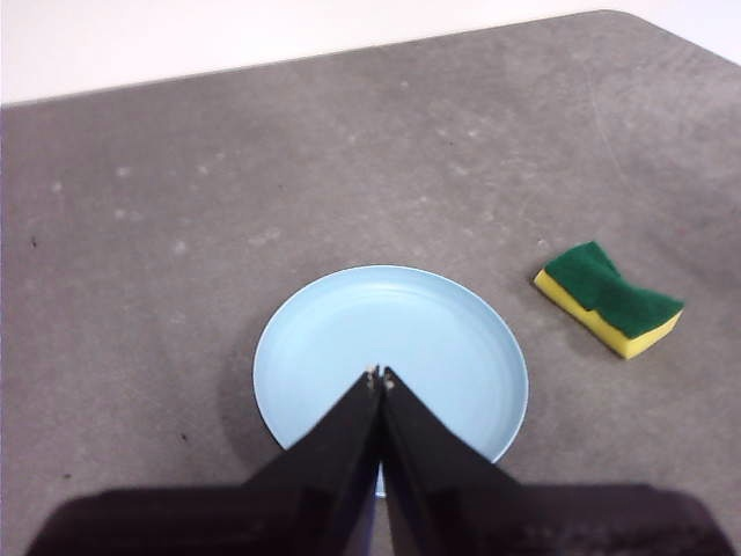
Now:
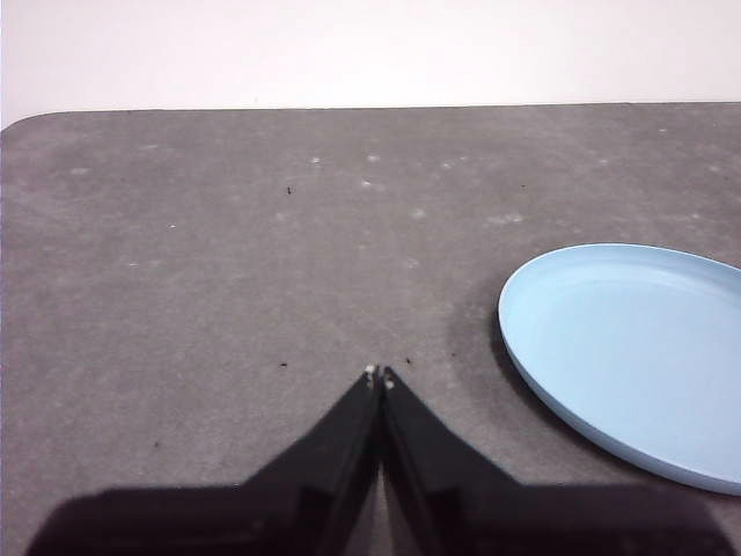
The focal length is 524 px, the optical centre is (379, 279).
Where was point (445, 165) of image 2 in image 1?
[202, 169]
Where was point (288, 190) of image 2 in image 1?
[33, 241]
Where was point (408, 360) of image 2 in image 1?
[183, 437]
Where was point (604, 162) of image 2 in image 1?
[352, 140]
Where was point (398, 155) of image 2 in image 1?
[151, 163]
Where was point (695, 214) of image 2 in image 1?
[423, 197]
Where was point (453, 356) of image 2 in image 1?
[223, 419]
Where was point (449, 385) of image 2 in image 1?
[221, 452]
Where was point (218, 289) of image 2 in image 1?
out of view
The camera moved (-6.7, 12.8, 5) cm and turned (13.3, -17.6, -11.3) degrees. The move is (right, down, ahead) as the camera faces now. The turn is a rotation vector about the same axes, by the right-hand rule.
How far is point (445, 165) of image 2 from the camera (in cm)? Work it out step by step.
Match in image 1: (202, 169)
Lens distortion: small
With the camera's turn undone = (202, 169) rotated by (-13.3, 17.6, 11.3) degrees = (382, 280)
Shift in y = 280 - 165 = 115 px
Pixels from centre = 280 - 279 = 1 px
Depth = (focal length * move down - pixels from centre * move ahead) / shift = (524 * 12.8 - 1 * 5) / 115 = (6707.2 - 5) / 115 = 6702.2 / 115 = 58.3 cm
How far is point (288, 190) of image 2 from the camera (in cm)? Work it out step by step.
Match in image 1: (33, 241)
Lens distortion: small
With the camera's turn undone = (33, 241) rotated by (-13.3, 17.6, 11.3) degrees = (231, 317)
Shift in y = 317 - 190 = 127 px
Pixels from centre = 317 - 279 = 38 px
Depth = (focal length * move down - pixels from centre * move ahead) / shift = (524 * 12.8 - 38 * 5) / 127 = (6707.2 - 190) / 127 = 6517.2 / 127 = 51.3 cm
